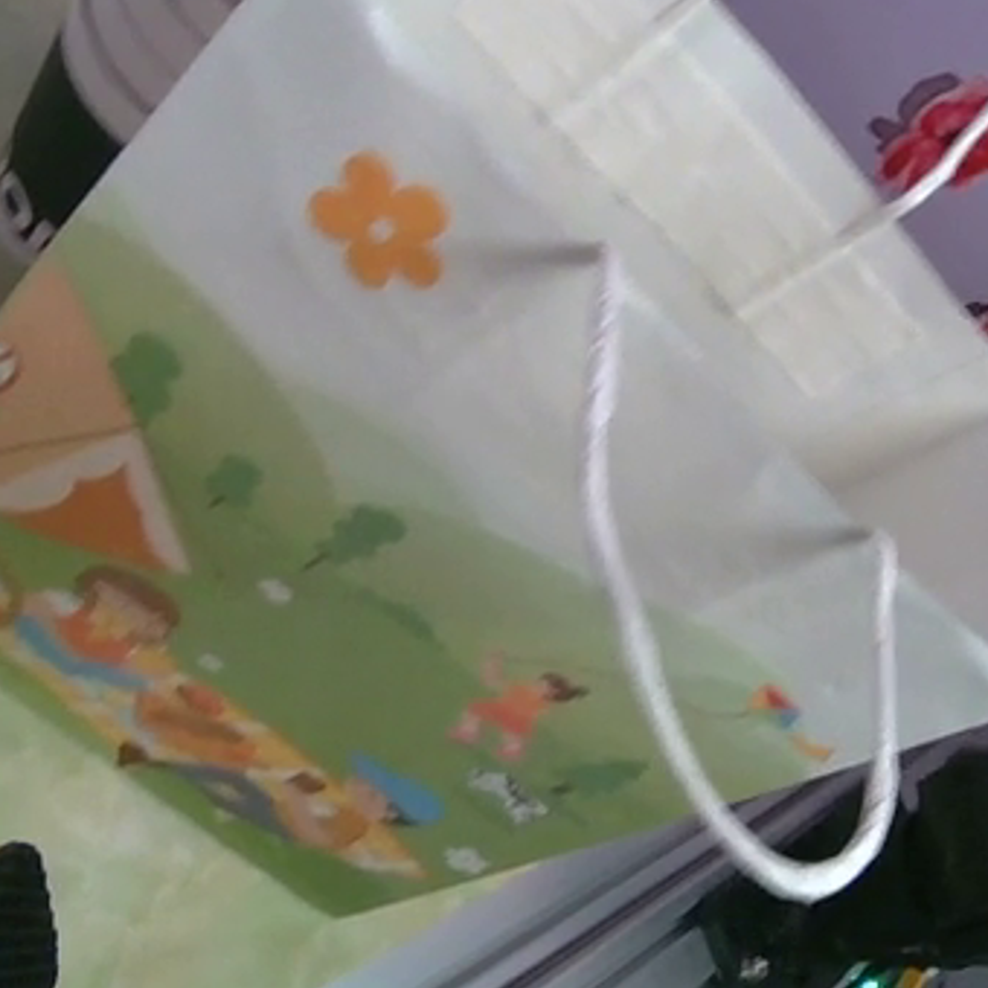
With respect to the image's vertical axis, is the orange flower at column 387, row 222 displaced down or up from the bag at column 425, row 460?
Up.

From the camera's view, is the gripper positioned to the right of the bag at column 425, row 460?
Yes.

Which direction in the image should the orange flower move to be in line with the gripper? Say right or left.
Right.

